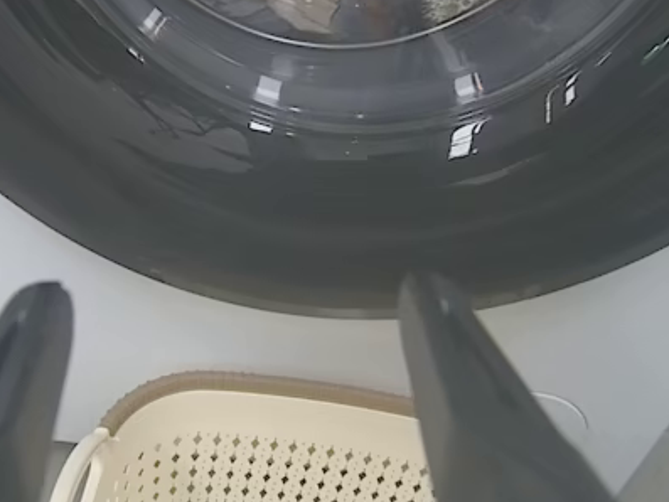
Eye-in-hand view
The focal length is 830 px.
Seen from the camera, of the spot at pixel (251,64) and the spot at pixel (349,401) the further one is the spot at pixel (349,401).
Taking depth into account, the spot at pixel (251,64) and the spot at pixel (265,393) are 8.2 in apart.
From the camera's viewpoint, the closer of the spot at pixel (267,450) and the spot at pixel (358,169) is the spot at pixel (358,169).
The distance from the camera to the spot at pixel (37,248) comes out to 17.5 in.
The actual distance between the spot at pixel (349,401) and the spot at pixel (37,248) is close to 8.1 in.
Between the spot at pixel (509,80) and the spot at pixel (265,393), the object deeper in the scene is the spot at pixel (265,393).
